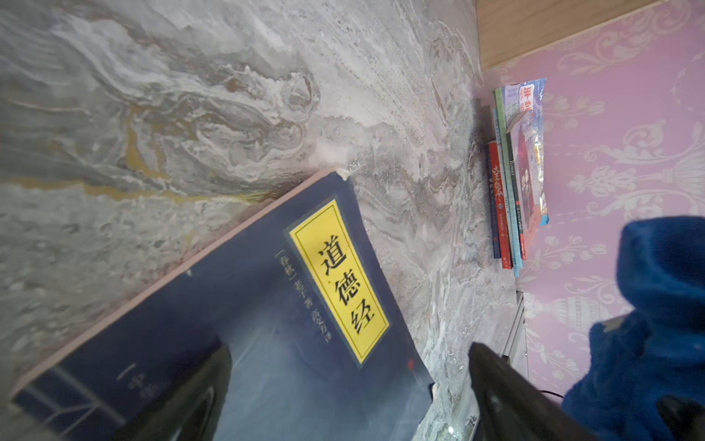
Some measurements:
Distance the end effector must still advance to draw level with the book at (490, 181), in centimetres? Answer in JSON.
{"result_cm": 33.1}

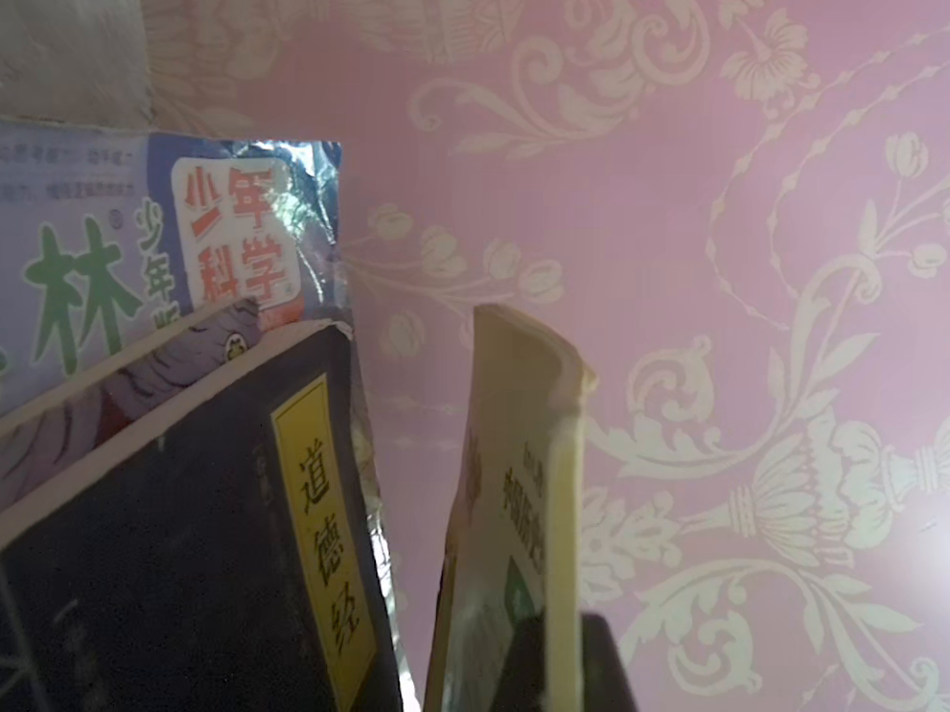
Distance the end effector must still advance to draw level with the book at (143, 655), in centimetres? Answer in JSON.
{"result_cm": 1.1}

